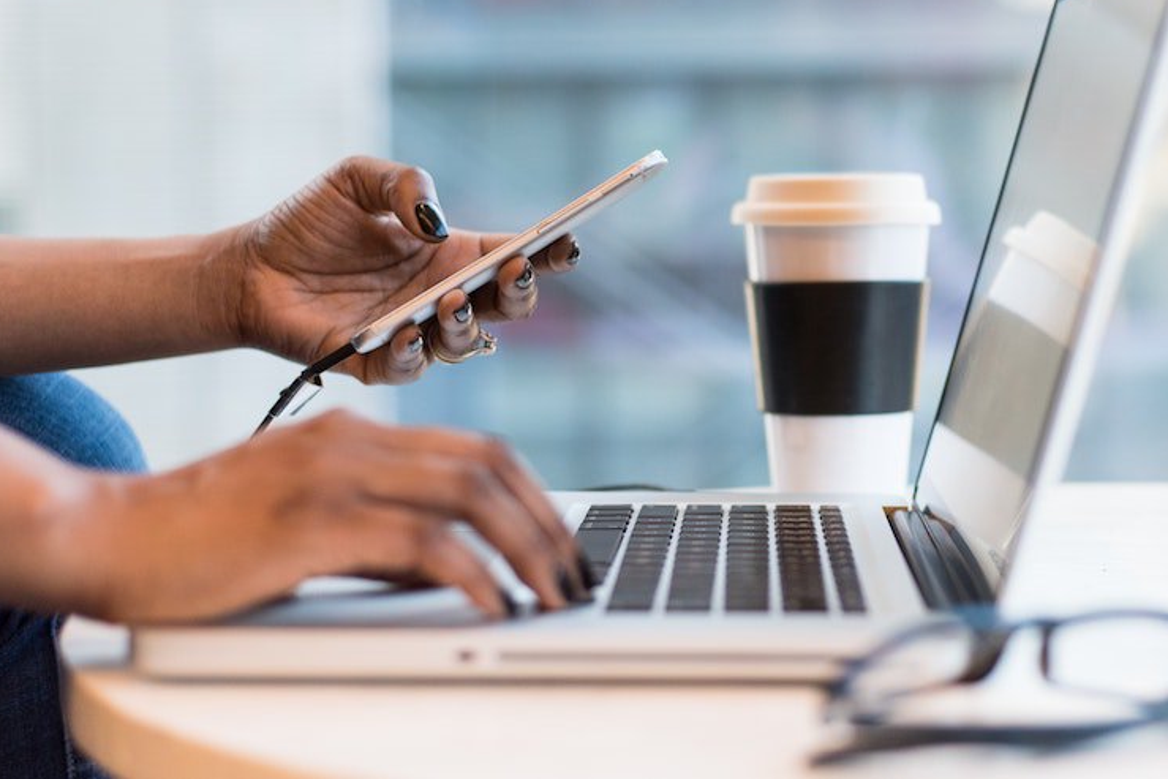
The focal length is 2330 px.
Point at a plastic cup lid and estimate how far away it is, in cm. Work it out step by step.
Pixel: (836, 199)
Edges: (732, 207), (934, 201)
Span in the image = sqrt((934 - 732)**2 + (207 - 201)**2) = 202 px
Actual span ~ 9.0 cm
Depth = focal length * actual span / span in the image = 2330 * 9.0 / 202 = 103.8 cm
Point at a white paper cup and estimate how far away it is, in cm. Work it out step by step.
Pixel: (838, 323)
Edges: (835, 176), (838, 490)
Span in the image = sqrt((838 - 835)**2 + (490 - 176)**2) = 314 px
Actual span ~ 14.1 cm
Depth = focal length * actual span / span in the image = 2330 * 14.1 / 314 = 104.6 cm
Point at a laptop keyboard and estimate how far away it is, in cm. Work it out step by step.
Pixel: (724, 560)
Edges: (584, 549), (854, 566)
Span in the image = sqrt((854 - 584)**2 + (566 - 549)**2) = 271 px
Actual span ~ 8.8 cm
Depth = focal length * actual span / span in the image = 2330 * 8.8 / 271 = 75.7 cm
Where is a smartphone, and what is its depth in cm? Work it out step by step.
Pixel: (512, 248)
Edges: (354, 345), (663, 157)
Span in the image = sqrt((663 - 354)**2 + (345 - 157)**2) = 362 px
Actual span ~ 14.0 cm
Depth = focal length * actual span / span in the image = 2330 * 14.0 / 362 = 90.1 cm
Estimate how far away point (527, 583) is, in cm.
67.8
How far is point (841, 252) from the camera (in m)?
1.03
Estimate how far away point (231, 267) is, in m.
1.04
